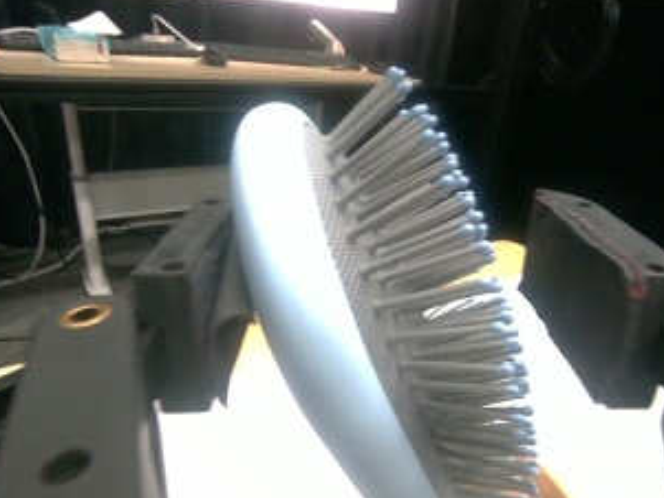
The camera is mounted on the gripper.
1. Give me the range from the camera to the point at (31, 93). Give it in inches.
Depth: 33.0 inches.
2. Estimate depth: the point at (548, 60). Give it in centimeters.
Somewhere near 136.1 centimeters.
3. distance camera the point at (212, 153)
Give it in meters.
1.718 meters.
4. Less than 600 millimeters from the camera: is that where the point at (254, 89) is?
nope
